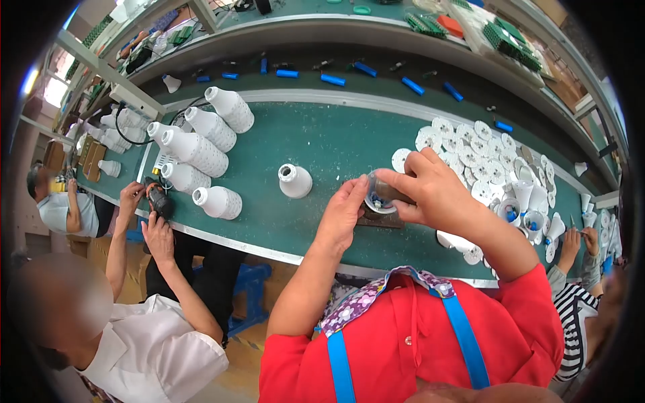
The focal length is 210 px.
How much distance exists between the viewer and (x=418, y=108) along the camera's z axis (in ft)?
1.421

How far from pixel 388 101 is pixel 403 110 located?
0.144 ft

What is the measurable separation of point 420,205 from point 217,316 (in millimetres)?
662

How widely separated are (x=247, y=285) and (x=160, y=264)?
58.2 centimetres

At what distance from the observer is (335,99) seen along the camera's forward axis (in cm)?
46.0

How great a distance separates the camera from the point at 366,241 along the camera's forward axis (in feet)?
1.334

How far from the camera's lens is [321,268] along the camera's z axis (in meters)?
0.285

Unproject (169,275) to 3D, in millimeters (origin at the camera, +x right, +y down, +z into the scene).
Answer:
(-393, 167, 407)

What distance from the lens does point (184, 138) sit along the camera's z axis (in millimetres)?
330

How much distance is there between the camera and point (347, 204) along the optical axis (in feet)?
0.923

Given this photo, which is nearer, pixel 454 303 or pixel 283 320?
pixel 454 303

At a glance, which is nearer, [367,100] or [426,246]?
[426,246]

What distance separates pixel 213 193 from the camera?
36.6 cm

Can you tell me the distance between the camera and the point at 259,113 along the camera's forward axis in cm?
47.4

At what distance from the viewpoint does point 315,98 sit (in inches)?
18.35

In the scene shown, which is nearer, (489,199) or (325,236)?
(325,236)

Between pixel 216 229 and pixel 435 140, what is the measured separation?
55.4 cm

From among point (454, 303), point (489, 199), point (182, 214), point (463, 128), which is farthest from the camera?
point (182, 214)

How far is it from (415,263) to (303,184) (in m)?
0.279

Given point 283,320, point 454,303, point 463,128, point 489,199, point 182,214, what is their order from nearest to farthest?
point 454,303 < point 283,320 < point 489,199 < point 463,128 < point 182,214

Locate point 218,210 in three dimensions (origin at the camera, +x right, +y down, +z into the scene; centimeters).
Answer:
(-20.8, 0.0, 37.8)

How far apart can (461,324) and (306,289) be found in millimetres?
213

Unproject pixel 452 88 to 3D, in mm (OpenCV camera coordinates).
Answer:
(364, -340, 414)
